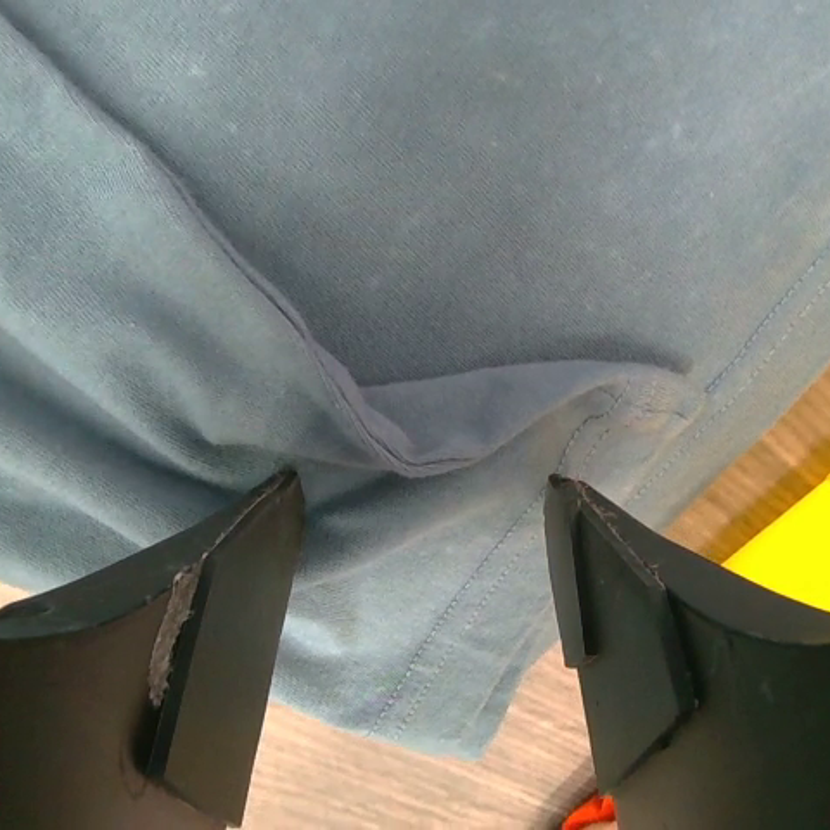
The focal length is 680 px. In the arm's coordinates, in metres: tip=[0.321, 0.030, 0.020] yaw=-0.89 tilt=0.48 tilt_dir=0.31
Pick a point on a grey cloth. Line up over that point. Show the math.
Grey cloth: pixel (427, 255)
Where the gripper would land: (420, 496)
Gap right in the image ~ 0.002 m
Gap up in the image ~ 0.051 m
Image right, in the arm's axes = (cos(yaw), sin(yaw)) = (cos(-0.89), sin(-0.89)) = (0.629, -0.777)
Image up, in the arm's axes = (-sin(yaw), cos(yaw)) = (0.777, 0.629)
Move = gap right * image right + gap up * image up = 0.002 * (0.629, -0.777) + 0.051 * (0.777, 0.629) = (0.041, 0.031) m
New position = tip + move = (0.321, 0.030) + (0.041, 0.031) = (0.362, 0.061) m
Distance to move = sqrt(0.041**2 + 0.031**2) = 0.051 m
Lined up before the move (within 0.02 m)? 0.051 >= 0.02, so no
